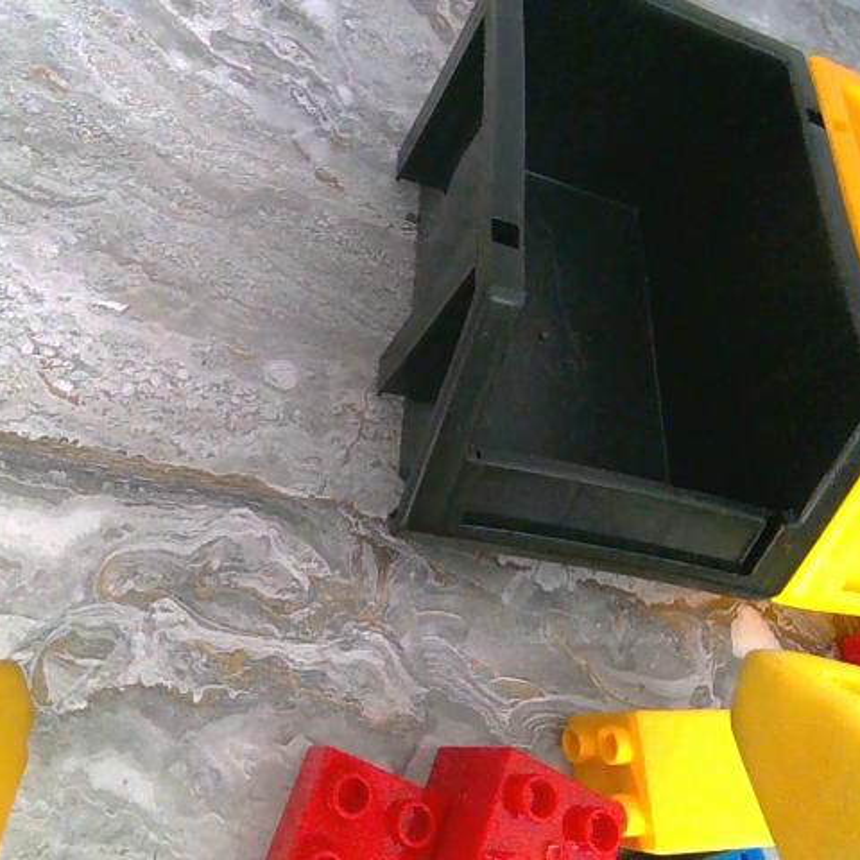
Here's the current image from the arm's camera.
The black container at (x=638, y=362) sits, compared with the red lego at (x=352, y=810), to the right in the photo.
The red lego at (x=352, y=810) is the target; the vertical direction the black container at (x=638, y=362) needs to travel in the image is down.
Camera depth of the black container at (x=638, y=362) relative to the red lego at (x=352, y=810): farther.
